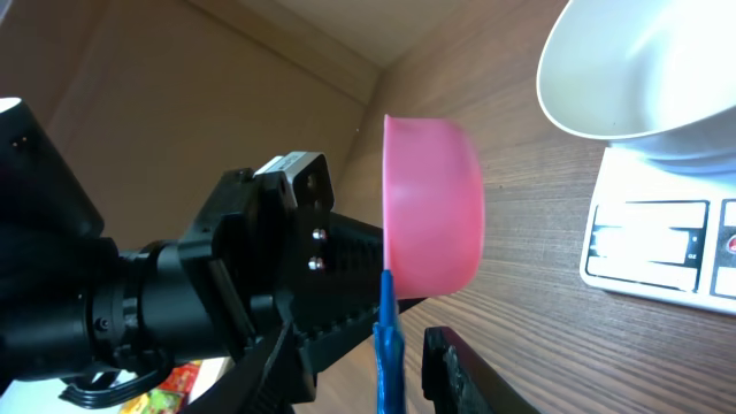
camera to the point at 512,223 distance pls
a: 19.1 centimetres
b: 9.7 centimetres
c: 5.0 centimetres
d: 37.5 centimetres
d
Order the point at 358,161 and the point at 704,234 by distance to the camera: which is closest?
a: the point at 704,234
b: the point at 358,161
a
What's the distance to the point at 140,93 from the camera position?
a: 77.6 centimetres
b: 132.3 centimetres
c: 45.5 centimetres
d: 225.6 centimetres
a
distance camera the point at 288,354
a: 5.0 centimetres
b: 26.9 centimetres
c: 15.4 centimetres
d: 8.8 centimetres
d
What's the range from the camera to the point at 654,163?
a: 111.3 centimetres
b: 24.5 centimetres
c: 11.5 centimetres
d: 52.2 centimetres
b
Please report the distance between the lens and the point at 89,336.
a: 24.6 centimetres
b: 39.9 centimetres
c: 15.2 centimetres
c
